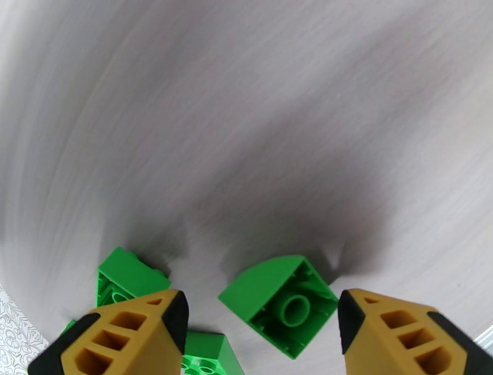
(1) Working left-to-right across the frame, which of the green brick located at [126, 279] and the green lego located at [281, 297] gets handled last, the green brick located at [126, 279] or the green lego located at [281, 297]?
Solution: The green lego
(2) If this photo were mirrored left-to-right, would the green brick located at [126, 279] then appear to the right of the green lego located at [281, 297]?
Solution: Yes
